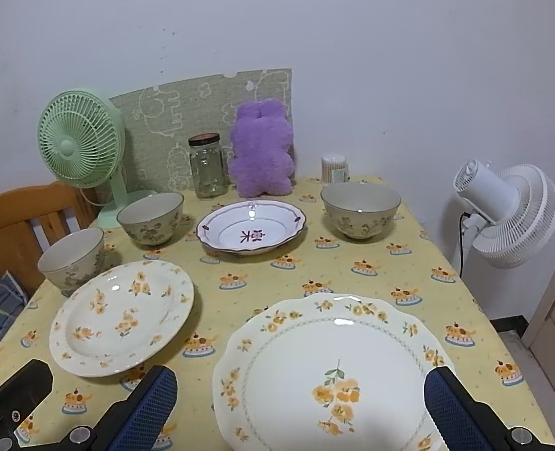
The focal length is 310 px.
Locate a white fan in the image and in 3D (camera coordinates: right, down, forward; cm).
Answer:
(509, 214), at (54.5, -5.3, 59.1)

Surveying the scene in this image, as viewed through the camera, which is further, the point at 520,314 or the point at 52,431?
the point at 520,314

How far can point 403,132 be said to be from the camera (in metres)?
0.73

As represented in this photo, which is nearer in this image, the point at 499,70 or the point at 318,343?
the point at 318,343

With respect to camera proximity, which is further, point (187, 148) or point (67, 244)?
point (187, 148)

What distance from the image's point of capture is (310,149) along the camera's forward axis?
29.81 inches

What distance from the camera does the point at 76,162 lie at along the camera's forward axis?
1.703 feet

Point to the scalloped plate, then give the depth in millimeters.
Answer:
[332, 390], 251 millimeters

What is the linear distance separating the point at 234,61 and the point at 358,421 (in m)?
0.73

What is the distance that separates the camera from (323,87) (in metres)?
0.69

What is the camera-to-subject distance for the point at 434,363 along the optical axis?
24.0cm

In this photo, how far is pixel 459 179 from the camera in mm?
664

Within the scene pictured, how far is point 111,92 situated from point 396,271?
2.520 ft

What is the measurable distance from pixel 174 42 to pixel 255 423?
2.510 ft

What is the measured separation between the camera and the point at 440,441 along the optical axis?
0.544 ft

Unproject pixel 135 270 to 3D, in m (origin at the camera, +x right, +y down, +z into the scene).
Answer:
(-0.206, 0.057, 0.414)

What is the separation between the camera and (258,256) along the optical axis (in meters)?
0.47

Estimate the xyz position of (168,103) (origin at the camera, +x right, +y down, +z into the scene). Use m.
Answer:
(-0.267, -0.309, 0.693)

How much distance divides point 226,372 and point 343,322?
13.6 centimetres
